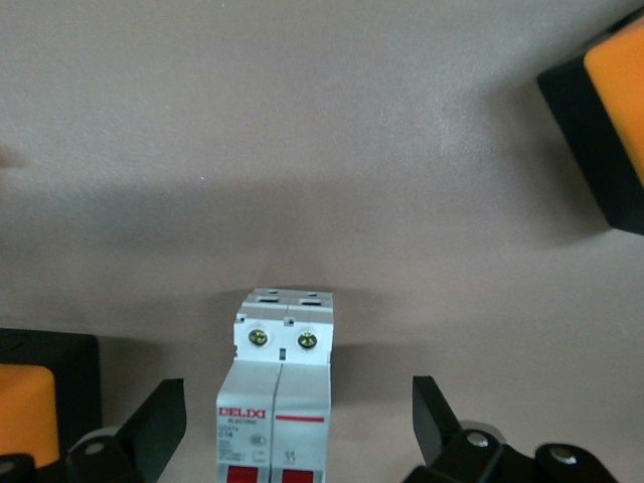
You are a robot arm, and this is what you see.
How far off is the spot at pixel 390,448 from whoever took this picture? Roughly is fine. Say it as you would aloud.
One hundred ninety-five millimetres
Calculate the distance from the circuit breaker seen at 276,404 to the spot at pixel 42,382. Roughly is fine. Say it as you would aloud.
Ninety-nine millimetres
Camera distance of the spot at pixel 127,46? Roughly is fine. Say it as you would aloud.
One hundred sixty-one millimetres
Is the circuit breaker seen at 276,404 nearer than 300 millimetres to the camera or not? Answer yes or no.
Yes
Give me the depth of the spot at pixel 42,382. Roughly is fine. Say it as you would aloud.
One hundred fifty-one millimetres
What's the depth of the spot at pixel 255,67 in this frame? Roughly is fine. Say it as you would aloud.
One hundred sixty-two millimetres
